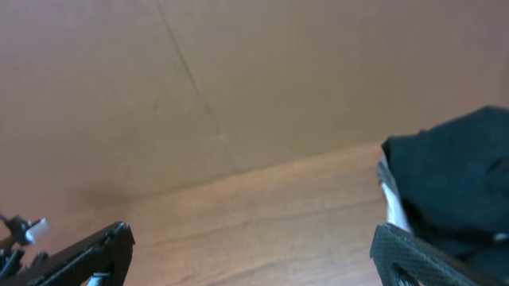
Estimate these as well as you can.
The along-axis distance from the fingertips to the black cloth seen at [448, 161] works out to 20.4 cm.
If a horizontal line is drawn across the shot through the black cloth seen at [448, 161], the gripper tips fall below it.
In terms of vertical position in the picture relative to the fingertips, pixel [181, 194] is further up.
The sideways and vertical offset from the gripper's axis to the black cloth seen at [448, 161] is 23.8 cm right and 8.0 cm down.
